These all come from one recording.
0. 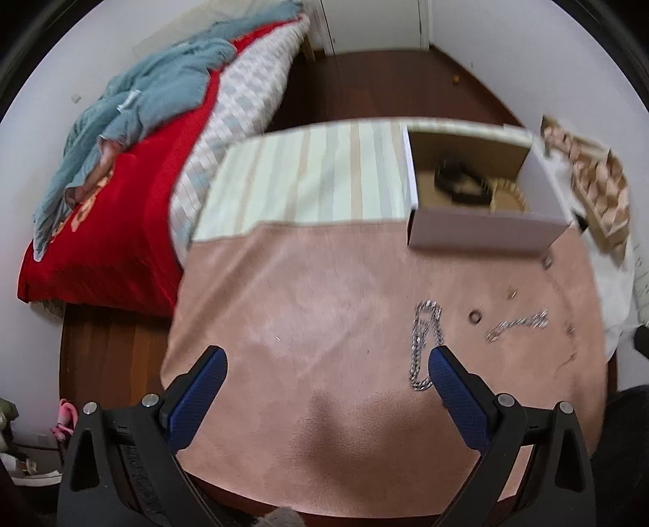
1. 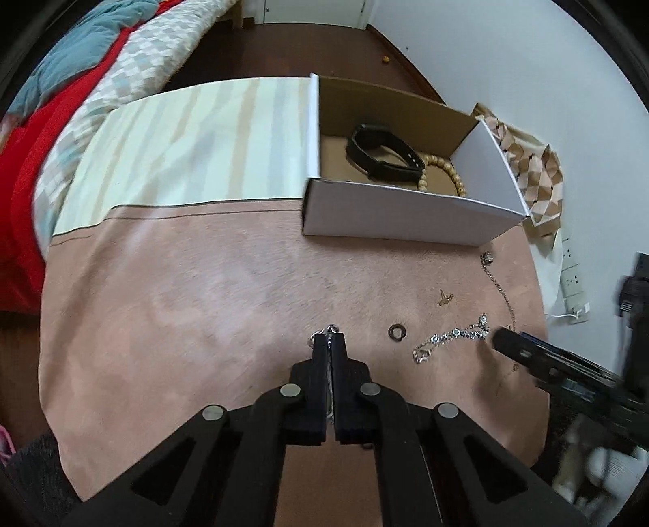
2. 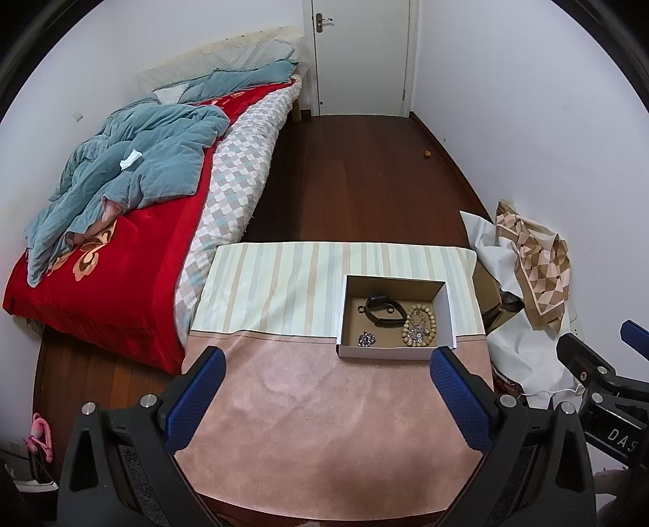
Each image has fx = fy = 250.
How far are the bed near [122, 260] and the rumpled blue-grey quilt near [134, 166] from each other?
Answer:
around 36.3 centimetres
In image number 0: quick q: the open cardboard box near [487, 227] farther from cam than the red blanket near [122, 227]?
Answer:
no
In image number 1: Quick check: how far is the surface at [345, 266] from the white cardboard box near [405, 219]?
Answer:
around 5.7 centimetres
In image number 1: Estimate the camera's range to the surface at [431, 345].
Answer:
around 18.2 centimetres
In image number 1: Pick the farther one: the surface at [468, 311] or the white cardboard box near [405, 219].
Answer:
the surface at [468, 311]
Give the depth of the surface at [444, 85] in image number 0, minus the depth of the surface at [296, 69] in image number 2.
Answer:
-35.8 centimetres
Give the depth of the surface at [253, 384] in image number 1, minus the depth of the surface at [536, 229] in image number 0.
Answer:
-2.8 centimetres
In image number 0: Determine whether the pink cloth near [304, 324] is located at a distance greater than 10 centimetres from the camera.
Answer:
yes
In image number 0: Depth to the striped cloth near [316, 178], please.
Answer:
around 30.7 centimetres
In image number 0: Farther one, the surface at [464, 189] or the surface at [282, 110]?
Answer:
the surface at [282, 110]
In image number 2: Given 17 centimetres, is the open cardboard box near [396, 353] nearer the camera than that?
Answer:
no
